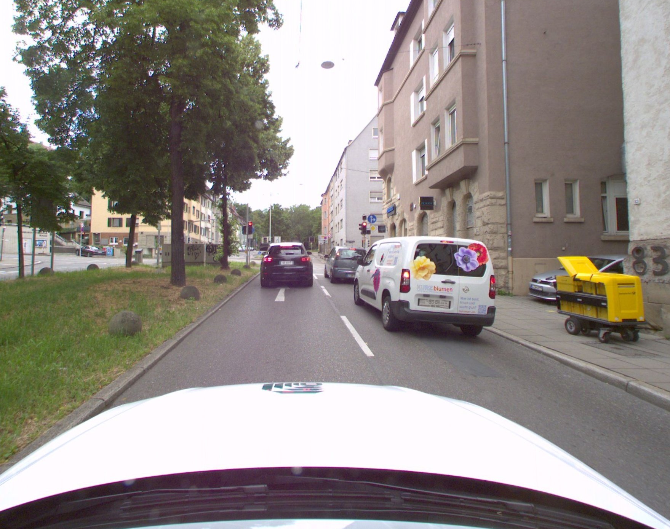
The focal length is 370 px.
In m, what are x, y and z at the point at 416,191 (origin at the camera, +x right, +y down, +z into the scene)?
(4.20, -3.92, 20.50)

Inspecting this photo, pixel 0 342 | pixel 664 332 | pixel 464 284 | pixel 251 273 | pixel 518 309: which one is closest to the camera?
pixel 0 342

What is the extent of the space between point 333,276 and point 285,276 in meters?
3.02

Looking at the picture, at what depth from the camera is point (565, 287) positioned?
7854 mm

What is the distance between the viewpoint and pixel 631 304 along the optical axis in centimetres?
696

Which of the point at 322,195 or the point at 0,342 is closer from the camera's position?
the point at 0,342

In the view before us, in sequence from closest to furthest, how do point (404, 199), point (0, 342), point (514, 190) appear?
point (0, 342), point (514, 190), point (404, 199)

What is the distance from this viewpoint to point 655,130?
7.36 meters

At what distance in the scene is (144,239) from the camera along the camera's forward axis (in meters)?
52.1

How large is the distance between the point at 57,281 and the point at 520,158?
15.2 meters

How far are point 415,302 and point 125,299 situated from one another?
6.45 metres

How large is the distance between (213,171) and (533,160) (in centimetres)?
1224

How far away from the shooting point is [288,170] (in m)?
17.6

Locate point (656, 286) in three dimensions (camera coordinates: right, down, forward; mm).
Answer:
(5592, 353, 7404)

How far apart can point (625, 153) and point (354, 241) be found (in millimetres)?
36070

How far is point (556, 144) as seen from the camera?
13250 mm

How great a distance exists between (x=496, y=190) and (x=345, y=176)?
3482 centimetres

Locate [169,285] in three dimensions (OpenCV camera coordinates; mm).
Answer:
(-4931, 611, 10406)

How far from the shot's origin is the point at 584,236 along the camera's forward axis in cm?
1329

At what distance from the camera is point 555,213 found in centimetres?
1319

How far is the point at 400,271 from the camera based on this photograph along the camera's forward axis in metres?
6.72

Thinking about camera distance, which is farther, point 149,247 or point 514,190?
point 149,247
